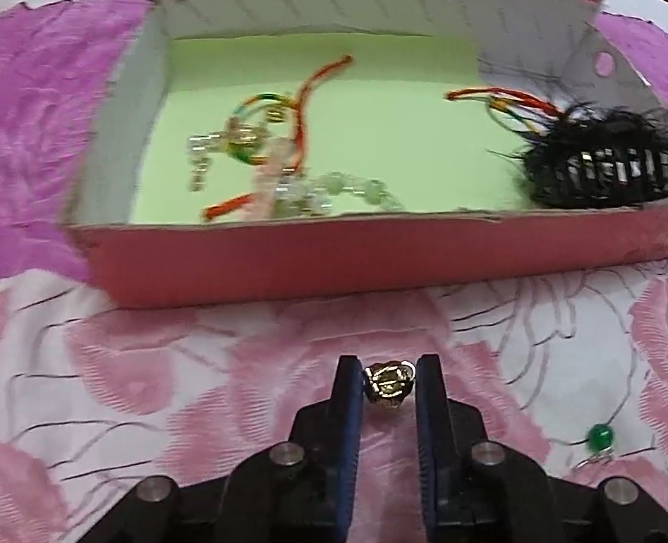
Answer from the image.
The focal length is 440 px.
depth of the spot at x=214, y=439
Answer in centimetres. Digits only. 12.1
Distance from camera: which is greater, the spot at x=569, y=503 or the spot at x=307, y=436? spot at x=307, y=436
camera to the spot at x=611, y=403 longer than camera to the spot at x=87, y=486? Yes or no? yes
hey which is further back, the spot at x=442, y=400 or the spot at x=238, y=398 spot at x=238, y=398
